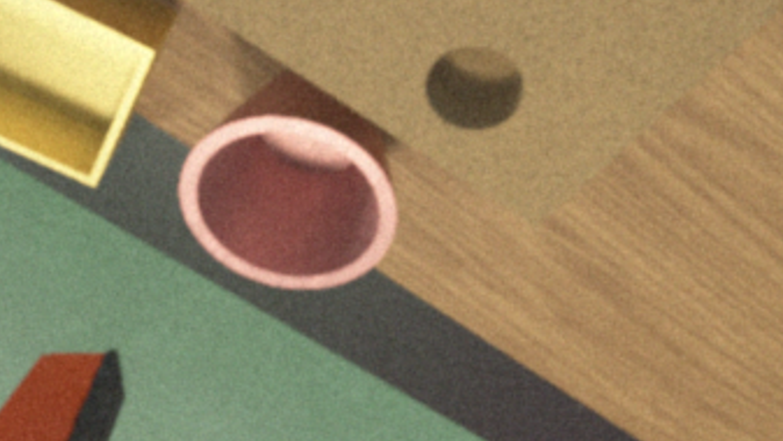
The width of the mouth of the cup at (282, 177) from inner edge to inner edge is 5cm.
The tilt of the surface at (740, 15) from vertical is 90°.
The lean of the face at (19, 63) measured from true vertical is 90°.
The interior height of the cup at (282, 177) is 4cm.
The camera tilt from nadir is 40°.
